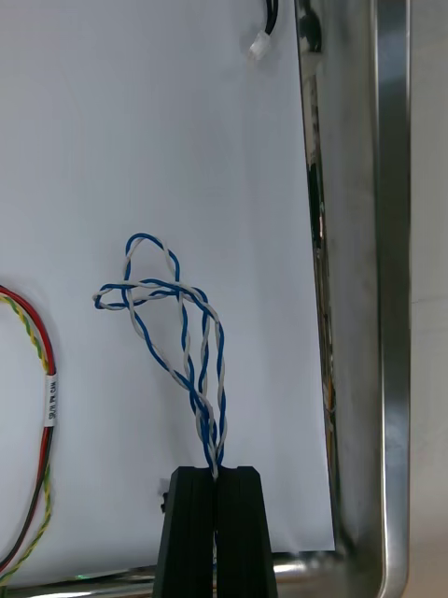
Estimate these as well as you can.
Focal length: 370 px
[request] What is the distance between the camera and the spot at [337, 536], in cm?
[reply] 17.5 centimeters.
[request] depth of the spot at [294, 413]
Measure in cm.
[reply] 16.2 centimeters.
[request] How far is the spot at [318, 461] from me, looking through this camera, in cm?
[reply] 16.9 centimeters.
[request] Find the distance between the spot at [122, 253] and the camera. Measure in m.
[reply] 0.140 meters.
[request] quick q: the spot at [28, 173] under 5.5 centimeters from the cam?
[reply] No.
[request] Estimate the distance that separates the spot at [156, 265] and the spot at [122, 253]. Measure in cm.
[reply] 1.3 centimeters.
